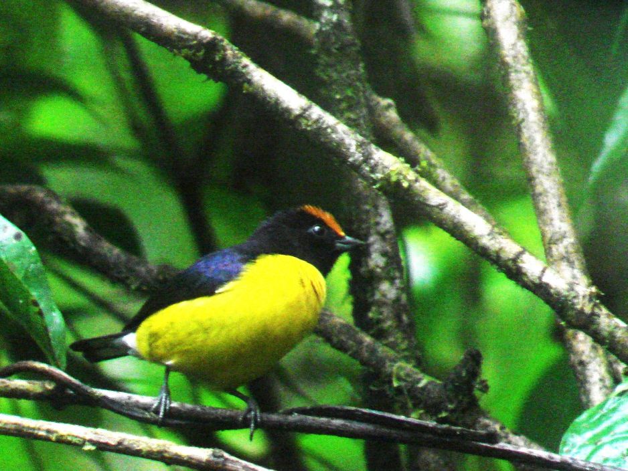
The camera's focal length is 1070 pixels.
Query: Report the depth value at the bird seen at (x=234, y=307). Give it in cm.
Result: Close to 33.8 cm.
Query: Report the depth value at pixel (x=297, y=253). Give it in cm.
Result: Close to 38.5 cm.
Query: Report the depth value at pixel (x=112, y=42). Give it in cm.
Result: Close to 41.1 cm.
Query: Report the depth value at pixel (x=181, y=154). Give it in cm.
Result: Close to 43.0 cm.
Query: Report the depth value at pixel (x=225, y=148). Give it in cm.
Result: Close to 43.0 cm.
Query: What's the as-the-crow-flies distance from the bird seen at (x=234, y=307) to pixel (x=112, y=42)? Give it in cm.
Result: Just about 13.2 cm.
